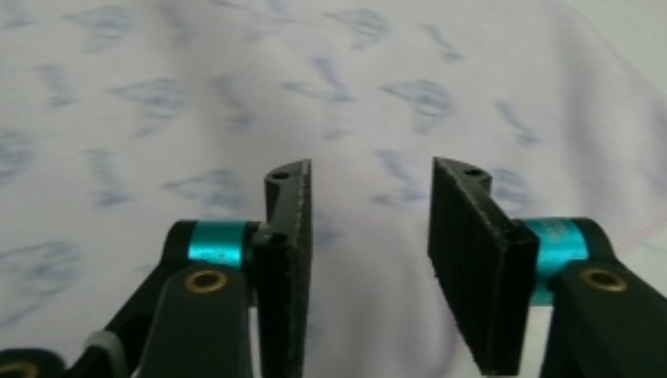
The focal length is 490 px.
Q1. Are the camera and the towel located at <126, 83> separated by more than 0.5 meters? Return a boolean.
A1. False

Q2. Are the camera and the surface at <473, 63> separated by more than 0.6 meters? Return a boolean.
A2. False

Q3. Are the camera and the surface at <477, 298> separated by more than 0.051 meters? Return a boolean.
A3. True

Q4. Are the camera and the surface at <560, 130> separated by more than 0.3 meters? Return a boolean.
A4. False

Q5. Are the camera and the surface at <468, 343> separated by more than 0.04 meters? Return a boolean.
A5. True

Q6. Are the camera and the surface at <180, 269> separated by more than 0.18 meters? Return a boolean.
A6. False

